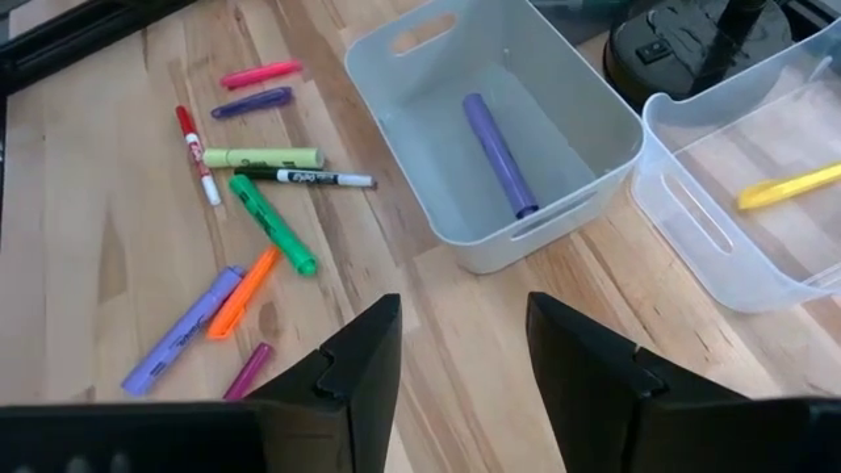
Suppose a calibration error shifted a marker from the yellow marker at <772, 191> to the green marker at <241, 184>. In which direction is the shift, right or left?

left

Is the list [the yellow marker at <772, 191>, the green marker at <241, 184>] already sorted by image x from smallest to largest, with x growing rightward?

no

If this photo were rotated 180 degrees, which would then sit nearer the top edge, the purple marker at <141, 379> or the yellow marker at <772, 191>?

the purple marker

